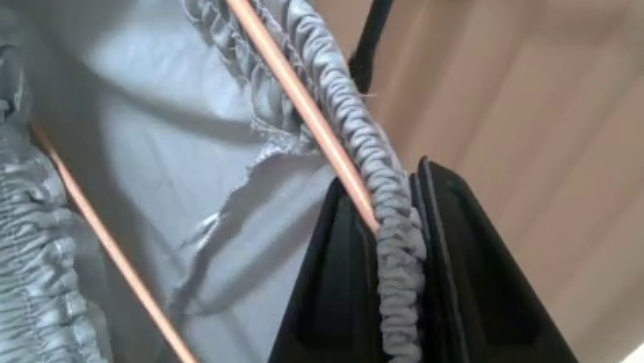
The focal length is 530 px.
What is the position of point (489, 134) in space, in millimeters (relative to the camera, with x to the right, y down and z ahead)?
(294, -81, 918)

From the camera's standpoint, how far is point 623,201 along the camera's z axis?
97.6 centimetres

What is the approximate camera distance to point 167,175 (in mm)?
208

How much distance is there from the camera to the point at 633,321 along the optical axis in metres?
1.101

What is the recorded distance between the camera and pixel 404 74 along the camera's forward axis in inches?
33.76

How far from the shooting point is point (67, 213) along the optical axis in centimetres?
22.3

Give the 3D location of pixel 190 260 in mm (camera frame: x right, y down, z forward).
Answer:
(-51, 31, 209)

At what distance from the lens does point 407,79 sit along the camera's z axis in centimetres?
86.1

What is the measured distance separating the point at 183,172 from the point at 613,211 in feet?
3.307

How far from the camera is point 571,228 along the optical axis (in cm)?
104.8

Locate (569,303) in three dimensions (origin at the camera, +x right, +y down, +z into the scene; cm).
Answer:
(56.9, 27.9, 117.5)

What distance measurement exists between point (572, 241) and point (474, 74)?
0.461 metres

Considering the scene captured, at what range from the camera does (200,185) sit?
0.653ft

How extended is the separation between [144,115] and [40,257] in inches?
2.87

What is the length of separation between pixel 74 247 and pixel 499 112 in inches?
30.99

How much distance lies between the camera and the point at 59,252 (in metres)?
0.220

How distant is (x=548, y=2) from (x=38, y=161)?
72.9cm

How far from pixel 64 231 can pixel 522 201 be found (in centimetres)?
93.8
